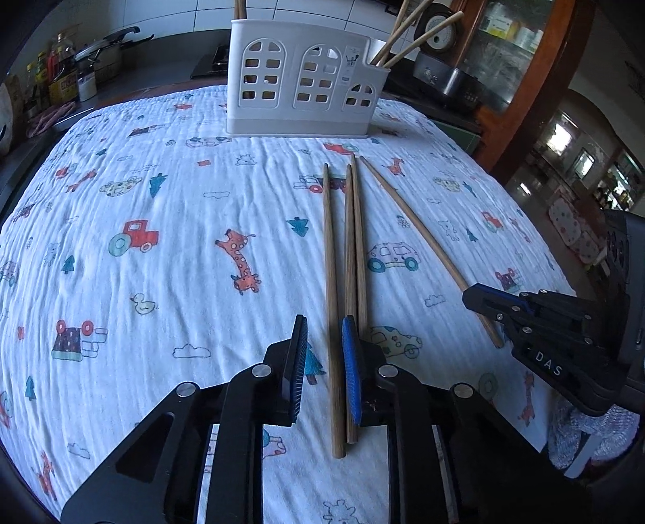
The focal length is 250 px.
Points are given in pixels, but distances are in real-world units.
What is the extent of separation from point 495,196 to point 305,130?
12.04 inches

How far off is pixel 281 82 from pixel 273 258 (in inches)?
7.79

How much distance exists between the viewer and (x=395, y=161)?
285 millimetres

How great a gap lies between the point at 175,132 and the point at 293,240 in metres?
0.231

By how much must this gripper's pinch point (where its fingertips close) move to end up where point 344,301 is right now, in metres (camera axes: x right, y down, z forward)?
(0.013, -0.009, 0.026)

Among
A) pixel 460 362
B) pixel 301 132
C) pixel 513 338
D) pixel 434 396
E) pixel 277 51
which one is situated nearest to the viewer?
pixel 434 396

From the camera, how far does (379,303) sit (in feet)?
0.531

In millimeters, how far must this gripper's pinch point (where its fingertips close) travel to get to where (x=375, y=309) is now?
43

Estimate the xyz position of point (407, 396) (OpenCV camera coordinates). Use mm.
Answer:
(24, 40, 63)

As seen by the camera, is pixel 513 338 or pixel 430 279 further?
pixel 430 279

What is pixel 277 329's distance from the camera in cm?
13.8

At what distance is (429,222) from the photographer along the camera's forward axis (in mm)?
229

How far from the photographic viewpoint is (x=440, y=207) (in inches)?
9.91

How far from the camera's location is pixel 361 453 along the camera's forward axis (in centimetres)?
10.3

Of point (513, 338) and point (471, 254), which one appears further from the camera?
point (471, 254)

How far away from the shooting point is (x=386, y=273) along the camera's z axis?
0.178 meters

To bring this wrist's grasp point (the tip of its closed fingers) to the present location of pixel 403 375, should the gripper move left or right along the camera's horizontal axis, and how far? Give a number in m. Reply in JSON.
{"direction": "right", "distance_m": 0.026}

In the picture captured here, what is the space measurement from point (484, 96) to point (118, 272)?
139.5cm

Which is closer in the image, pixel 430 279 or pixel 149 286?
pixel 149 286

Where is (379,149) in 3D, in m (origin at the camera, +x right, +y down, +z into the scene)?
(0.072, -0.148, 0.303)

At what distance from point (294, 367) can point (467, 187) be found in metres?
0.342

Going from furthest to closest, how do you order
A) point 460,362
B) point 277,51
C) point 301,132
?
point 301,132 > point 277,51 > point 460,362

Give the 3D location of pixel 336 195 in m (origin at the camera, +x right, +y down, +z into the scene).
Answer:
(0.010, -0.058, 0.217)

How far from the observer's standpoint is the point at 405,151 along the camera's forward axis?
32.4cm

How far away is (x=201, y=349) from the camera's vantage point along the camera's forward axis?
12.0 centimetres

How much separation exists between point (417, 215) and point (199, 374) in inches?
8.85

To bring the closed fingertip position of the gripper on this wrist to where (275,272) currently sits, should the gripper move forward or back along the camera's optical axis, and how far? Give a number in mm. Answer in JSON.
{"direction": "forward", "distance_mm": 29}
